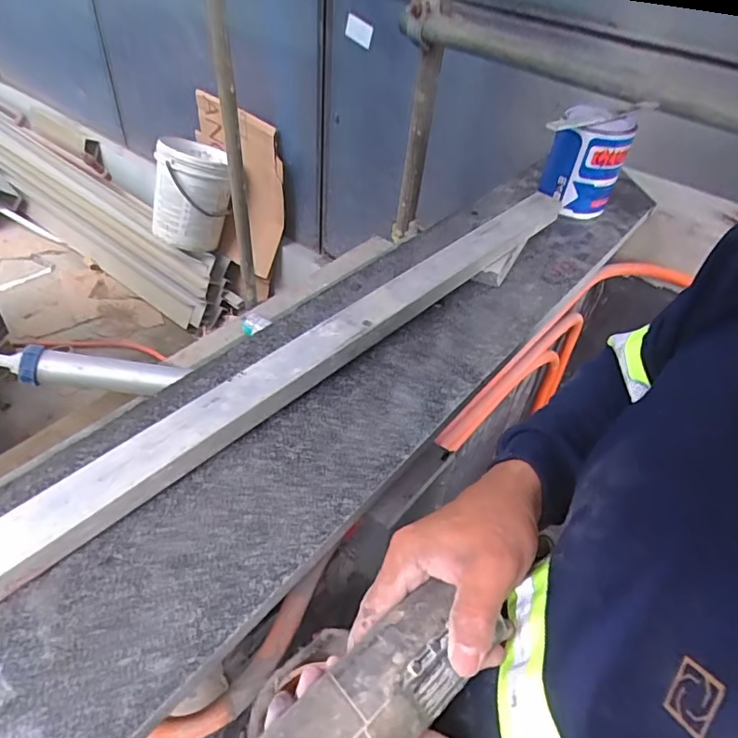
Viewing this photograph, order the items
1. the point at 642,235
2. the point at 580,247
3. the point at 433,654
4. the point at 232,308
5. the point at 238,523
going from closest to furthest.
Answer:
the point at 433,654
the point at 238,523
the point at 580,247
the point at 642,235
the point at 232,308

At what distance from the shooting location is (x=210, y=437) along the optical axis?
401 millimetres

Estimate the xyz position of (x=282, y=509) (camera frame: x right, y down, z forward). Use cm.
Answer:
(-6.4, 10.4, 39.5)

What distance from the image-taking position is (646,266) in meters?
0.91

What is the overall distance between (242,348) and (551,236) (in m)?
0.48

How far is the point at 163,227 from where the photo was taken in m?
2.25

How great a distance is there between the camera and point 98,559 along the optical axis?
35.8 centimetres

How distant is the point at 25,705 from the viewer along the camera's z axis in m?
0.30

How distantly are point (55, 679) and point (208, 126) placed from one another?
8.423ft

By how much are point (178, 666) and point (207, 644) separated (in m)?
0.02

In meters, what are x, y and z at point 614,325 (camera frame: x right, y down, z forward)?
(0.483, -0.085, 1.046)

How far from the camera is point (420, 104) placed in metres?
1.25

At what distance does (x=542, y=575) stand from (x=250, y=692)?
238 mm

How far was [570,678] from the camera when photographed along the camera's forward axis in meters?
0.26

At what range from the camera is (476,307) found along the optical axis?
60.9cm

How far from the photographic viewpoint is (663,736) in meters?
0.20

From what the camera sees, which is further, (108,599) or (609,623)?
(108,599)

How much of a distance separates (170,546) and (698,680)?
0.31 m

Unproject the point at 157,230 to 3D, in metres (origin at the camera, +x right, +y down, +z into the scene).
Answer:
(-0.932, -0.608, 2.339)

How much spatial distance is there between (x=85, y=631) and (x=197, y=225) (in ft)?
6.78

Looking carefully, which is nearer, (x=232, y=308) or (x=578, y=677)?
(x=578, y=677)

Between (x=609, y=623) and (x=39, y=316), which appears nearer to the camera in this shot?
(x=609, y=623)

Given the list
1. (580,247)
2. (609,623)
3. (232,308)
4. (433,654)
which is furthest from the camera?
(232,308)
